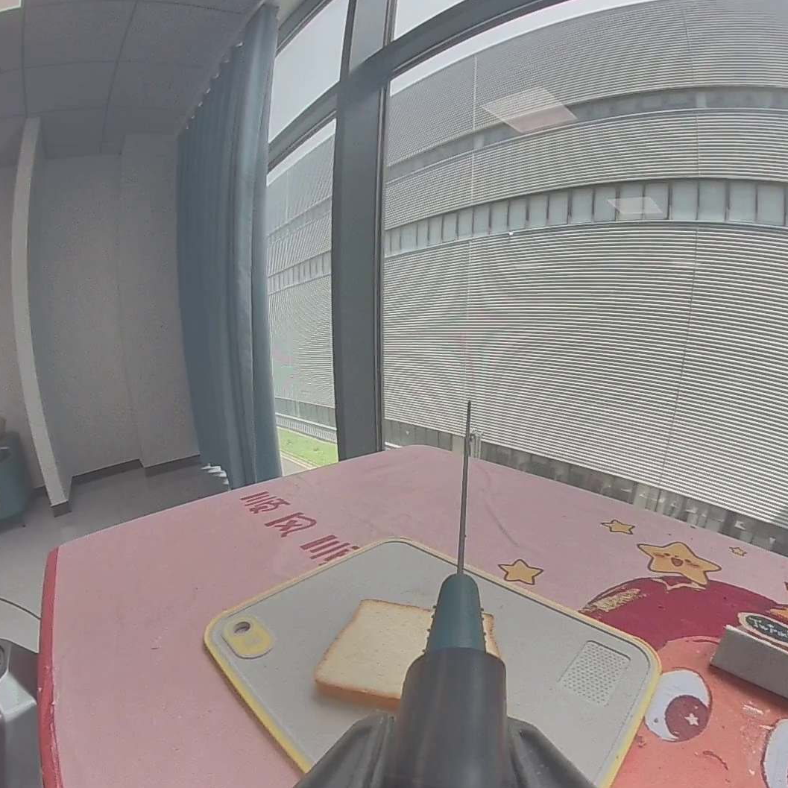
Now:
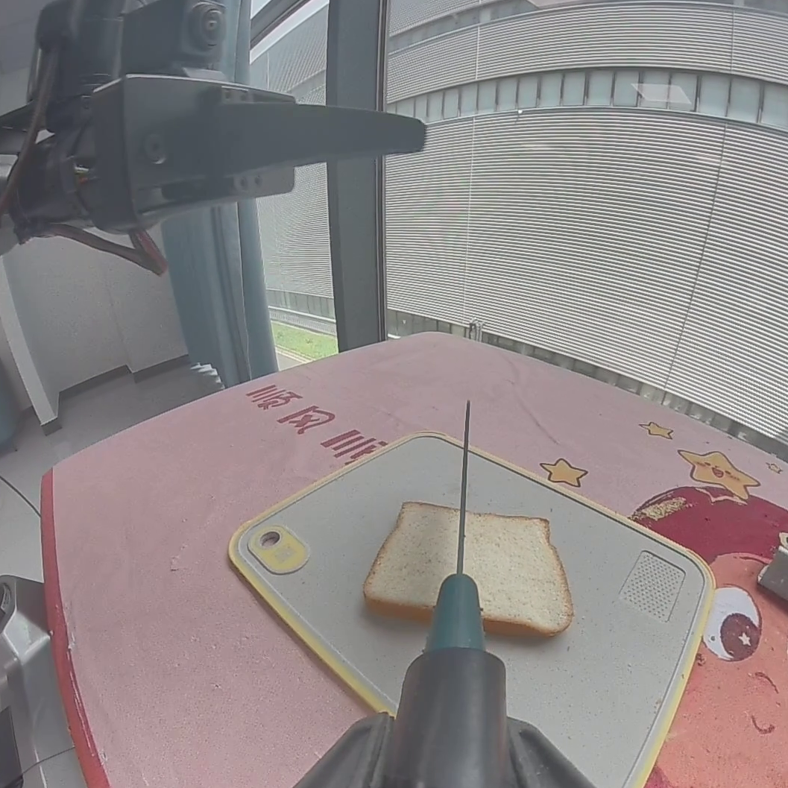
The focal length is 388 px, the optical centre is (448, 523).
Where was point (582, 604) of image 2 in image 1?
[518, 692]
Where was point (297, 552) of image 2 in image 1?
[264, 640]
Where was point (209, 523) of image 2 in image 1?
[192, 611]
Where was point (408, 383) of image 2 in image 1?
[386, 492]
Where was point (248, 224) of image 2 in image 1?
[260, 337]
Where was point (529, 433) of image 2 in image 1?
[492, 536]
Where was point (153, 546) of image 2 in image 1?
[139, 626]
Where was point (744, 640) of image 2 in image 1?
[691, 720]
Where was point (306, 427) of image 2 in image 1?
[289, 531]
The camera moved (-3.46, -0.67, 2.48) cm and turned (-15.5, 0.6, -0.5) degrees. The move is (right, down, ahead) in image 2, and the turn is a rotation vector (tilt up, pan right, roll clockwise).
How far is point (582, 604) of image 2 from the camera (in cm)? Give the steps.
Same point in image 1: (518, 692)
Lens distortion: too large to triangulate
Estimated depth ≈ 20.0 cm
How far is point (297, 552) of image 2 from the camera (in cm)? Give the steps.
Same point in image 1: (264, 640)
Lens distortion: too large to triangulate
Estimated depth ≈ 22.0 cm
